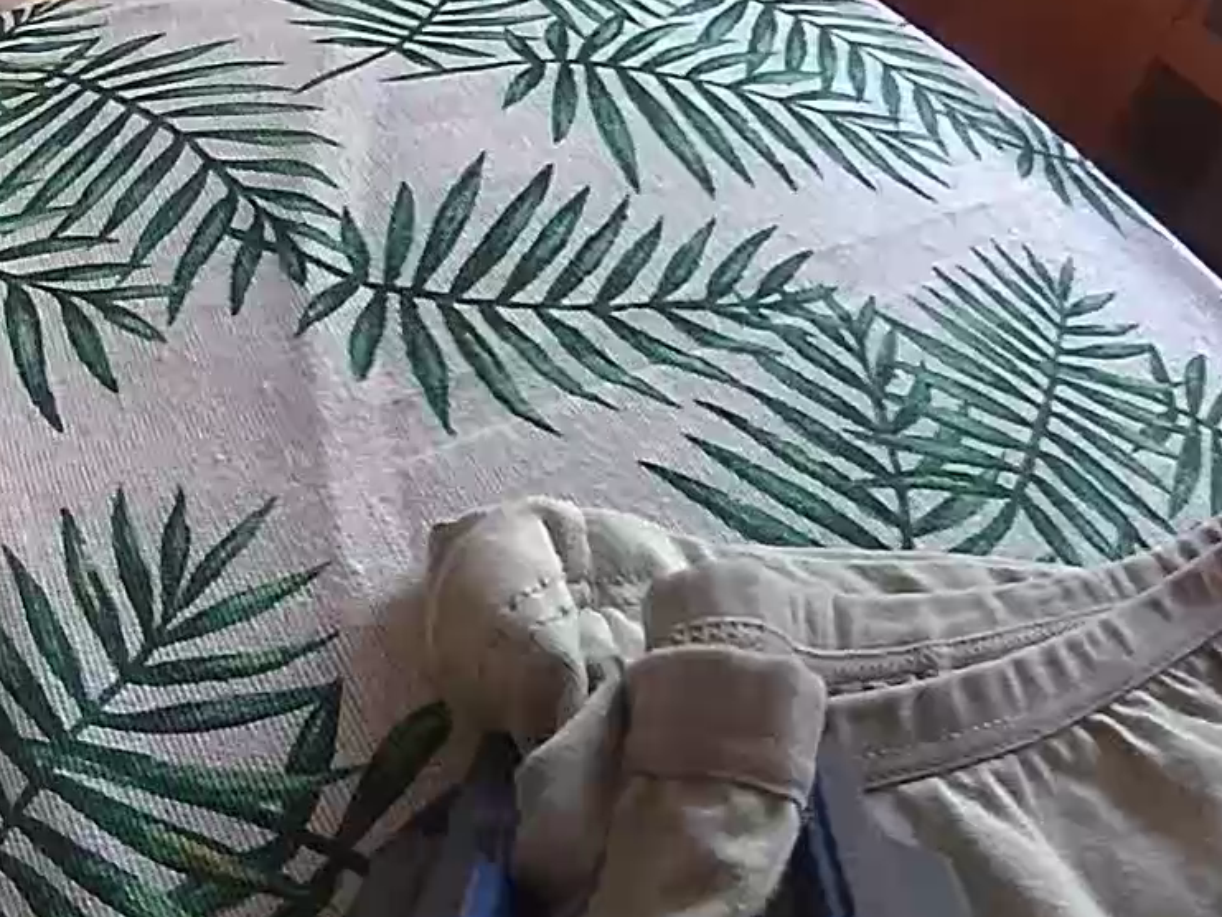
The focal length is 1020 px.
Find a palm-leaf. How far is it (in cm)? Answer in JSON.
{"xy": [535, 300], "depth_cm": 18.4}
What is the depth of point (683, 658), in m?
0.11
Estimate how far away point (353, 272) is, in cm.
17.8
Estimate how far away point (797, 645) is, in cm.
13.8
